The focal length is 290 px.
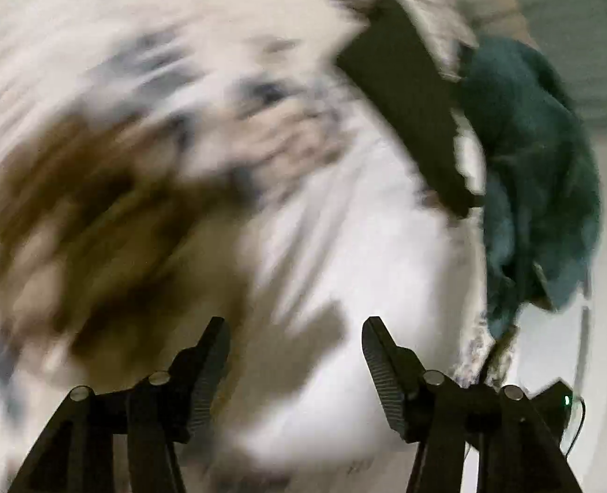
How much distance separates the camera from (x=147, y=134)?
0.537ft

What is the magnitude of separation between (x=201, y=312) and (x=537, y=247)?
85.6 cm

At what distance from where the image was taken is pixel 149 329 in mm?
156

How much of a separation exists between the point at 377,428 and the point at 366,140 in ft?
1.154

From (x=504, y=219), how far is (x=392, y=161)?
1.474ft

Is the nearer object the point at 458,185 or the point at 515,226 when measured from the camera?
the point at 458,185

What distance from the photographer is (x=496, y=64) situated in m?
0.504

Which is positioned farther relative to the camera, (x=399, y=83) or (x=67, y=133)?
(x=399, y=83)

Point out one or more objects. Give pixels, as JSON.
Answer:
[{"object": "floral bedspread", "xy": [105, 162]}, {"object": "white cloth", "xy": [362, 265]}]

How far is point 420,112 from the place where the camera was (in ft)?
1.240

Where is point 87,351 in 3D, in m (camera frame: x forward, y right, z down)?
(0.127, -0.128, 0.064)

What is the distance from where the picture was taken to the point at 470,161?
53.5 cm

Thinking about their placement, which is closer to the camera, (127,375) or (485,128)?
(127,375)

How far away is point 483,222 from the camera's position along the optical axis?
583 mm

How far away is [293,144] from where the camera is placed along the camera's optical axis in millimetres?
252

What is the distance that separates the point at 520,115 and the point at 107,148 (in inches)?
31.69

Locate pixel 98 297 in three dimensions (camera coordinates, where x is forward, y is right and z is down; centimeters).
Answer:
(13.6, -12.1, 3.0)

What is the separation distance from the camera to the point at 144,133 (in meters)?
0.162
